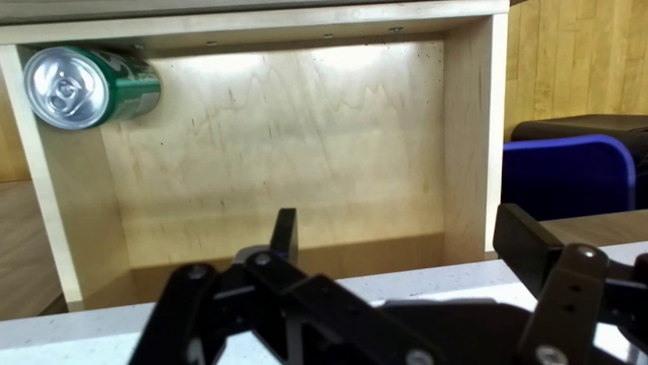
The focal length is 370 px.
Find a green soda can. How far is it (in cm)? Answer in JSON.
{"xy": [91, 87], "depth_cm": 25.1}
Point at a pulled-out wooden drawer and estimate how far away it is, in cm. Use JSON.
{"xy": [279, 126], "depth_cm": 37.3}
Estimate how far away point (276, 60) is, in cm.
35.7
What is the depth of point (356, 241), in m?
0.411
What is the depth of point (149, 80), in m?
0.320
